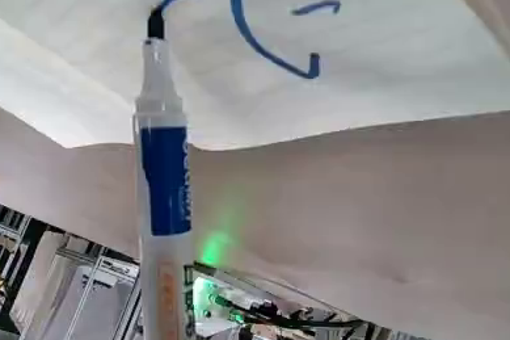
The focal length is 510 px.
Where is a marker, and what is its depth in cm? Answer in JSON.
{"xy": [167, 276], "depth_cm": 13.0}
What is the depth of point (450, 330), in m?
0.51
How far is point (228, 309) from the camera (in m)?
0.87
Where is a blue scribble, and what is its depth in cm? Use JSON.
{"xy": [332, 4], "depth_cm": 10.5}
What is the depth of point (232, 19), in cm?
12.1
